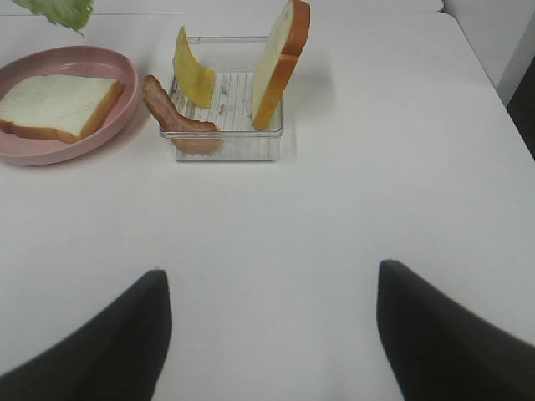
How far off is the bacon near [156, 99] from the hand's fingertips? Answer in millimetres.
352 millimetres in a straight line.
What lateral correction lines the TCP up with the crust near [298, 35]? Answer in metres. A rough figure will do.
0.03 metres right.
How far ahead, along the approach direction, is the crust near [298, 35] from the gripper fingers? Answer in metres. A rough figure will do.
Around 0.32 metres to go.
